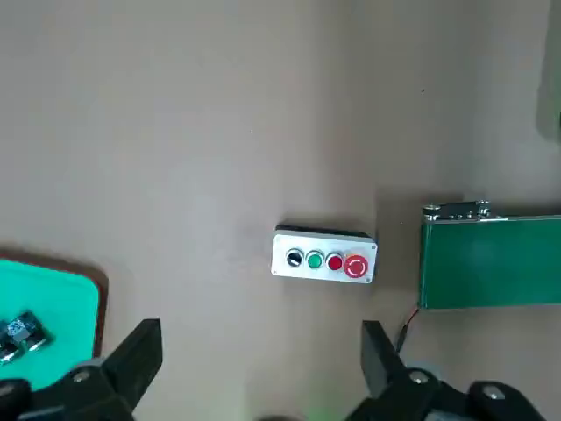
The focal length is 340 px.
How far sideways must you move the gripper to be aligned with the green button at (x=314, y=260) in centimeters?
=> 5.4 centimetres to the right
Which direction, left or right, aligns the end effector with the red button at (x=355, y=263)?
=> right
Along the line the hand is pointing, how far ahead of the fingertips does the red button at (x=355, y=263) lie in centimeters?
=> 38.6 centimetres
Depth to the green button at (x=314, y=260), please. I need it in centimeters.
=> 55.2 centimetres
